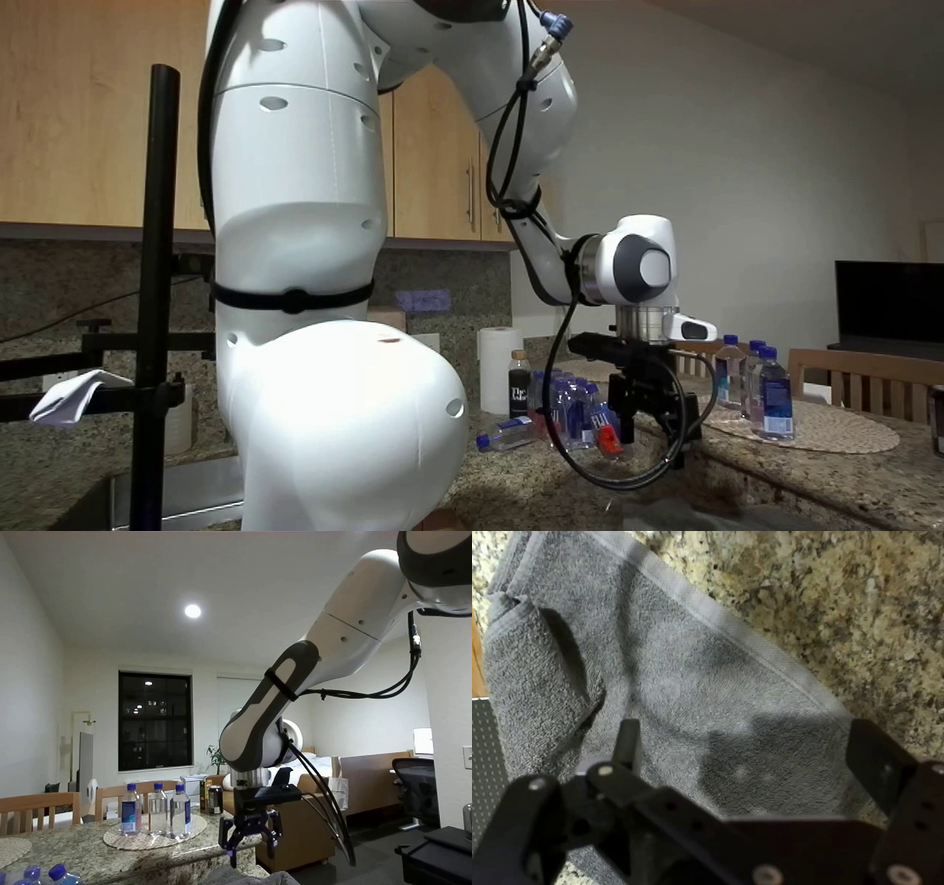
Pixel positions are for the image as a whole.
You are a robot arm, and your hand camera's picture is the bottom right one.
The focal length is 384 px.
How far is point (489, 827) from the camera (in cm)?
9.0
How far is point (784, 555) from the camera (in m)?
0.316
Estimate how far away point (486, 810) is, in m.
1.387
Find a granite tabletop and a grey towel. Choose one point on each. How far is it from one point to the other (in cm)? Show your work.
Granite tabletop: pixel (867, 592), depth ~ 32.5 cm
Grey towel: pixel (673, 659), depth ~ 33.8 cm
Offset across the image ~ 17.4 cm
Depth offset = 33.8 - 32.5 = 1.3 cm
Total distance = sqrt(offset across the image**2 + depth offset**2) = sqrt(17.4**2 + 1.3**2) = 17.4 cm
